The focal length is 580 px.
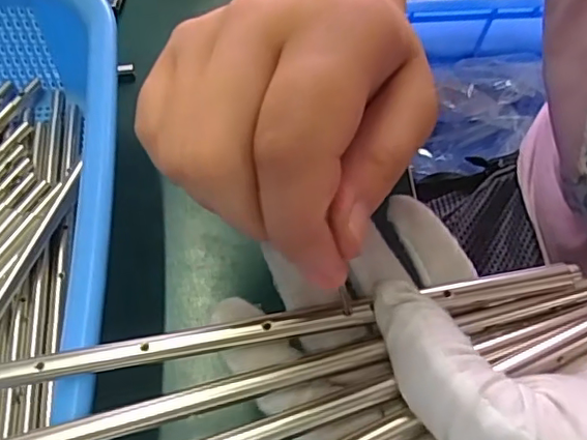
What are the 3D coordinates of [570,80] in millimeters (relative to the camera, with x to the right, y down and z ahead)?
(115, -60, 256)

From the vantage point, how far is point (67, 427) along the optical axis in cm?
16.1

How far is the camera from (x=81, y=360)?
0.554 ft

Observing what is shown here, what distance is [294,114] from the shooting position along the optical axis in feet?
0.432

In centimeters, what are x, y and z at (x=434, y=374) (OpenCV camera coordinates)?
(3.3, 3.7, 14.8)

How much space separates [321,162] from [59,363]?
100 mm

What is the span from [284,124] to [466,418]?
80 millimetres

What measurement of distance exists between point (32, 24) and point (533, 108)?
684 mm

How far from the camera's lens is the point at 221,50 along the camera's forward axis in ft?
0.482

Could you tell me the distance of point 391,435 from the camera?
16.3 cm

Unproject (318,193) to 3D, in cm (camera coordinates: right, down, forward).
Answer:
(0.5, -0.6, 13.5)

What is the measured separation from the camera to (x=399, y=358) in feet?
0.539

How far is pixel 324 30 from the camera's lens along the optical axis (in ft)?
0.451

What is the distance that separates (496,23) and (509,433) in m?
0.650

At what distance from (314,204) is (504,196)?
282mm

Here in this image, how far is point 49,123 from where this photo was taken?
289mm

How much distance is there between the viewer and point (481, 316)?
0.614 ft
